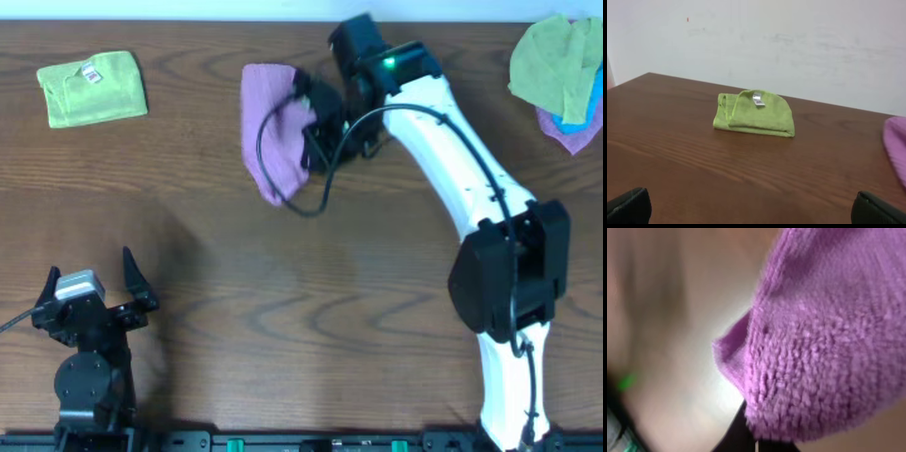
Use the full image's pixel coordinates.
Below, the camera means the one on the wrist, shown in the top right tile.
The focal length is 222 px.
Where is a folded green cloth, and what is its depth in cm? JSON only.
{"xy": [755, 113], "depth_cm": 47.0}
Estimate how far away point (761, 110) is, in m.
0.482
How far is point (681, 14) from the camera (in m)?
0.657
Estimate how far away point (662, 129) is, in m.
0.454
